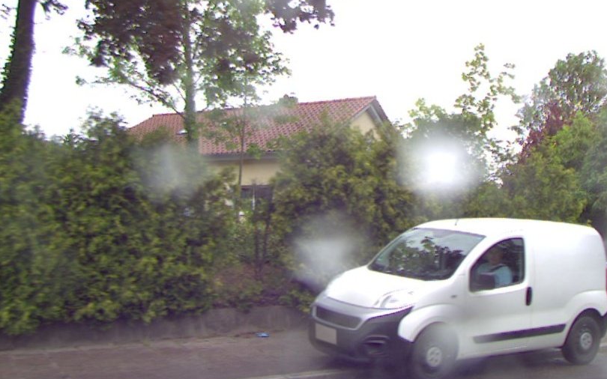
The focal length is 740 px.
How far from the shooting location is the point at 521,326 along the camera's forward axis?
8439 millimetres

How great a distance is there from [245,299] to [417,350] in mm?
3365

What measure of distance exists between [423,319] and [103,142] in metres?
4.50

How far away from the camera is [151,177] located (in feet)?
31.2

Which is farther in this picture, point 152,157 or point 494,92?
point 494,92

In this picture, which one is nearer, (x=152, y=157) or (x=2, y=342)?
(x=2, y=342)

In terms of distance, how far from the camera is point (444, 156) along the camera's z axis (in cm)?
1312

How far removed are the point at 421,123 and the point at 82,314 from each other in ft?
25.4

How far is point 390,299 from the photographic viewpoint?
7.92m

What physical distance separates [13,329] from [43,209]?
144 cm

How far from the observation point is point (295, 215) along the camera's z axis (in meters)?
10.6

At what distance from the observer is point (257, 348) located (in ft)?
29.6

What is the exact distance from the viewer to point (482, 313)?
27.1ft

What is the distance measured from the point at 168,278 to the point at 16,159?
2.35 m

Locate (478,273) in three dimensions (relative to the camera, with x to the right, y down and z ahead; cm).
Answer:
(193, 89, 805)

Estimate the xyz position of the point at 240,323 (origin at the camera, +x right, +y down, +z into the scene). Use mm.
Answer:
(-880, 1835, 10380)

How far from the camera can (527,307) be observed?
861 cm

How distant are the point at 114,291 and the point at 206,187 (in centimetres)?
179

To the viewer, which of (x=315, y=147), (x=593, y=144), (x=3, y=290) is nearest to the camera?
(x=3, y=290)

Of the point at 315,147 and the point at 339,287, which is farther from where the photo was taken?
the point at 315,147

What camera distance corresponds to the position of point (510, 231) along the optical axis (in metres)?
8.68

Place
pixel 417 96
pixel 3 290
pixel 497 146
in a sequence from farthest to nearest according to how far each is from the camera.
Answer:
pixel 417 96
pixel 497 146
pixel 3 290

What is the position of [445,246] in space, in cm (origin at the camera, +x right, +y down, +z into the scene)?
(190, 73, 980)
